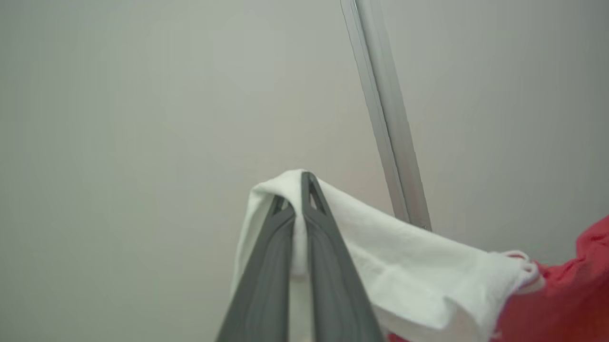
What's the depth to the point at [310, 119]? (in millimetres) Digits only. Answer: 393
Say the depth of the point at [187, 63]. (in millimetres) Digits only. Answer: 358
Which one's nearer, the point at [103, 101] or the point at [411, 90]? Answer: point at [103, 101]
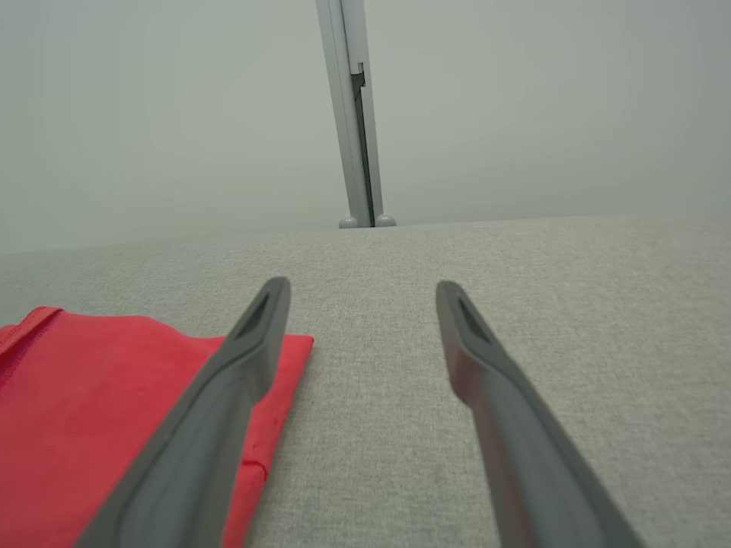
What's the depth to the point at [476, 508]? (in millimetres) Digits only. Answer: 159
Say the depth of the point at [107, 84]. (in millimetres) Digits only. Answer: 632
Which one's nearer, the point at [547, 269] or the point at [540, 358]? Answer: point at [540, 358]
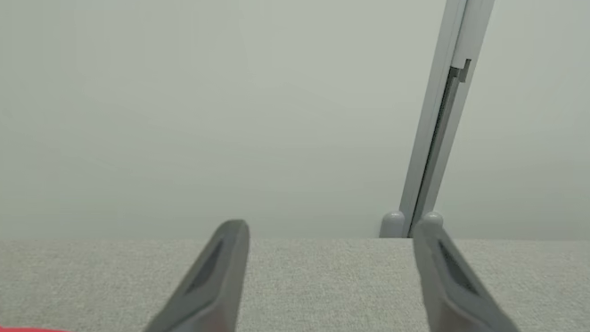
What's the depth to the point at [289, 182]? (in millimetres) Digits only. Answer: 700
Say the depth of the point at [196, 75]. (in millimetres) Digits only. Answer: 625
